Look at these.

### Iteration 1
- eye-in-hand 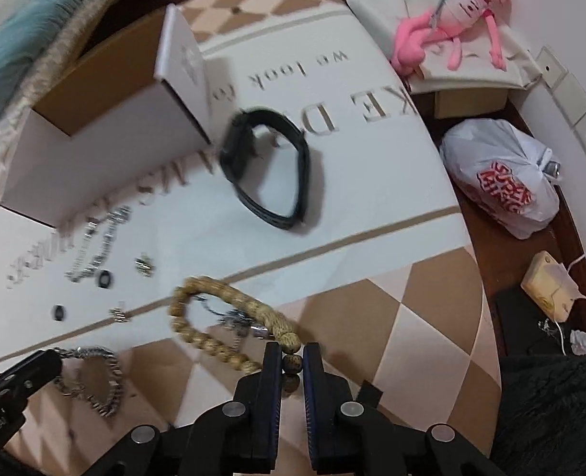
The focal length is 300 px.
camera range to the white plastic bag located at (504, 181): 42 cm
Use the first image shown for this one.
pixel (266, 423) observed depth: 7 cm

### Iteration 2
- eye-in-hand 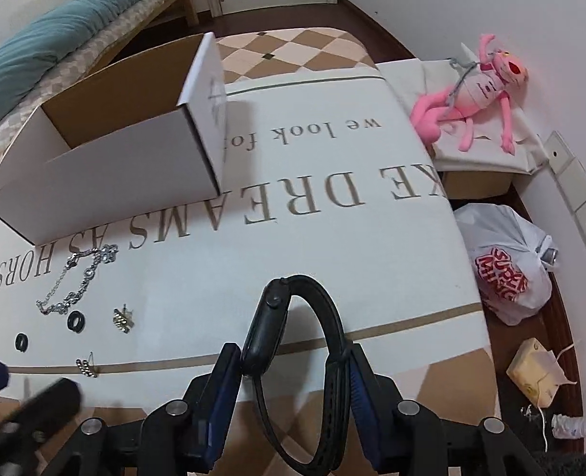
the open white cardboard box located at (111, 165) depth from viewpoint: 14 cm
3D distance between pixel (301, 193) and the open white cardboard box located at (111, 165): 11 cm
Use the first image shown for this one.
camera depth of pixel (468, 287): 14 cm
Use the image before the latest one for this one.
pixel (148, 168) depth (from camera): 20 cm

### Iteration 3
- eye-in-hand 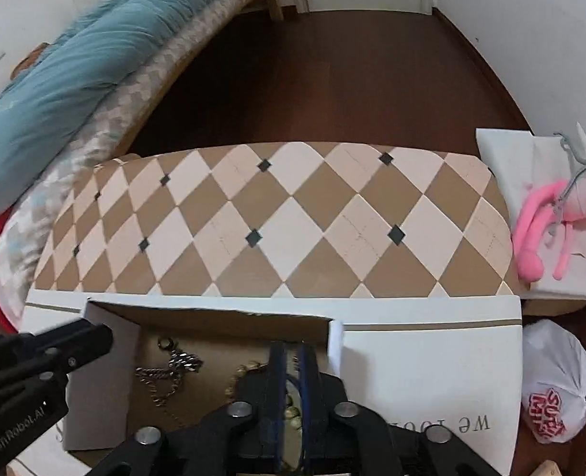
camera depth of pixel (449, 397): 16 cm
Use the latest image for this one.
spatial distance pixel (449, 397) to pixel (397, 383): 4 cm

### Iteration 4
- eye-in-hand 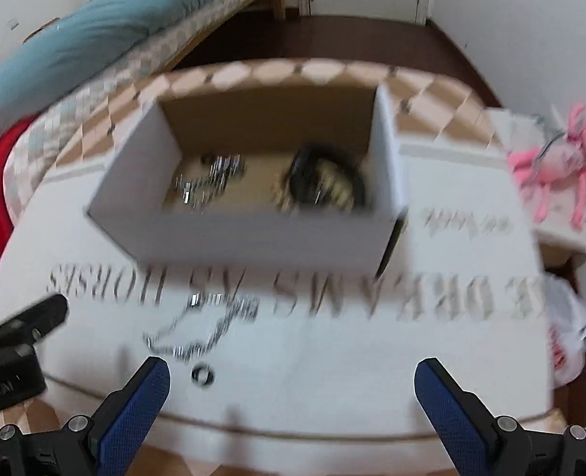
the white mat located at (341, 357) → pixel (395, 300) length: 5 cm
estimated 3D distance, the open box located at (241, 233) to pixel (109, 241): 15 cm
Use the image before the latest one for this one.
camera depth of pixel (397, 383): 18 cm
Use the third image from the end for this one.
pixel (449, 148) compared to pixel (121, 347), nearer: pixel (121, 347)
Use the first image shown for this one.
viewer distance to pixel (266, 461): 6 cm
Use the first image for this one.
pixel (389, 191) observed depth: 17 cm
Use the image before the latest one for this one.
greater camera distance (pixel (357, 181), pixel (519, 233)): pixel (519, 233)
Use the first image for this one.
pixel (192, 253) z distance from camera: 18 cm
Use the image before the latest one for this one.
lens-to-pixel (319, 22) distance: 152 cm
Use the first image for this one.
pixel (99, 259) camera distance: 19 cm
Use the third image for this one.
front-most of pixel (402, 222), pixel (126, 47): pixel (402, 222)
